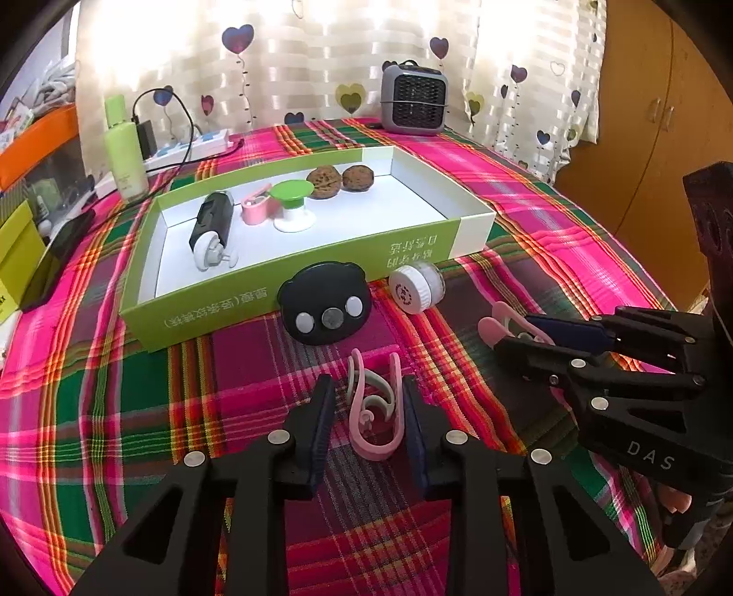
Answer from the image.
Prompt: From the camera's viewpoint, is the pink clip at (374, 412) closer in than the green-topped white stand at (290, 204)? Reply YES or NO.
Response: YES

Prompt: At what distance from the camera does the black round case at (326, 302) appear (cm)? Answer in a sentence.
Response: It's roughly 13.4 cm from the lens.

Prompt: depth from camera for the surface at (313, 544)
[cm] Tell me briefly.
Response: Looks like 8.1 cm.

Prompt: How far off is the tabletop at (526, 215) from the surface at (580, 358) (cm)? Tell me briefly.
Response: Roughly 21.6 cm in a straight line.

Prompt: For this image, determine the depth of the tabletop at (526, 215). [cm] Tell me briefly.
Response: Around 25.4 cm.

Prompt: From the camera, how far is the surface at (181, 107) (cm)? Tell me briefly.
Response: Depth: 36.6 cm.

Prompt: Is the separation between the black roller at (211, 229) and the camera under 31 cm? Reply YES or NO.
Response: YES

Prompt: Would you say the white round jar at (414, 288) lies more than 30 cm from where the camera is? Reply YES or NO.
Response: NO

